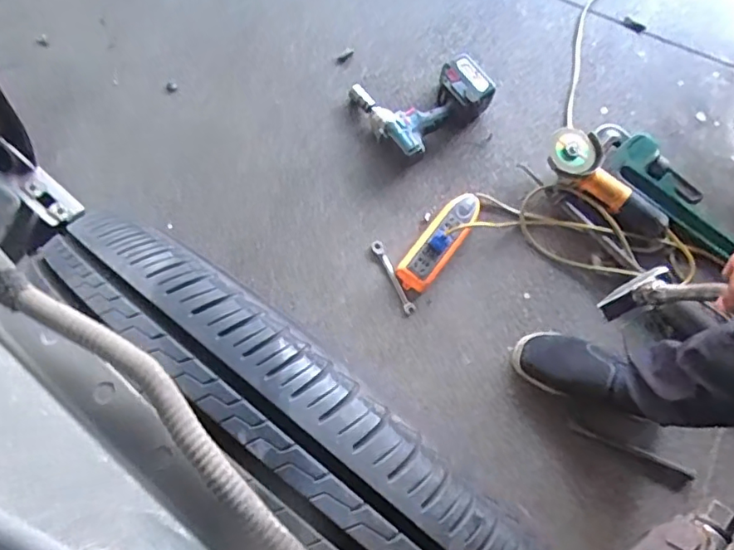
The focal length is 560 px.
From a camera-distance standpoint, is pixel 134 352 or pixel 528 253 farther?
pixel 528 253

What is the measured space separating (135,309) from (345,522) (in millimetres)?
206

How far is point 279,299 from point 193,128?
422 millimetres

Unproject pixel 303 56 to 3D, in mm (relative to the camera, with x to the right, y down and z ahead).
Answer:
(-138, -472, 1176)

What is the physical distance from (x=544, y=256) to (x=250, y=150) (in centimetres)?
64.0

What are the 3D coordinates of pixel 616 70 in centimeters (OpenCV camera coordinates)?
(56.0, -46.1, 127.2)

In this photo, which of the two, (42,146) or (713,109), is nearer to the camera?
(42,146)

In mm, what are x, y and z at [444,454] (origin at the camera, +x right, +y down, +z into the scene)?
(141, 328, 1045)

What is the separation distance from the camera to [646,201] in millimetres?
1139

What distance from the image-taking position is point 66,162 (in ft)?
3.73

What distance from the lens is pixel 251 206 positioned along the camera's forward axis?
3.640 feet

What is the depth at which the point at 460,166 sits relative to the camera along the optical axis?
3.805 ft

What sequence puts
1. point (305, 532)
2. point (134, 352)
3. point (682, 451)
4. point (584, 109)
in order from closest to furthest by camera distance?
1. point (134, 352)
2. point (305, 532)
3. point (682, 451)
4. point (584, 109)

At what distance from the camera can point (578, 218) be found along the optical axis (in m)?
1.13

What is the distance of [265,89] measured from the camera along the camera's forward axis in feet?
3.83

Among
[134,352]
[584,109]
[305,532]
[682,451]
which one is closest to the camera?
[134,352]

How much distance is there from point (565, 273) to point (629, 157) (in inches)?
10.99

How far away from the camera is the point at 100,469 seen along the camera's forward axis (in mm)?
167

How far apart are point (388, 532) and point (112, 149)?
1055 mm

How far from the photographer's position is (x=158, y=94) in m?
1.17

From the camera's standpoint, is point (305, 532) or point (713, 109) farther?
point (713, 109)

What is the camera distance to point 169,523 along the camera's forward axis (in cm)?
17.4

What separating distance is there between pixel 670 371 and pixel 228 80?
3.316 ft
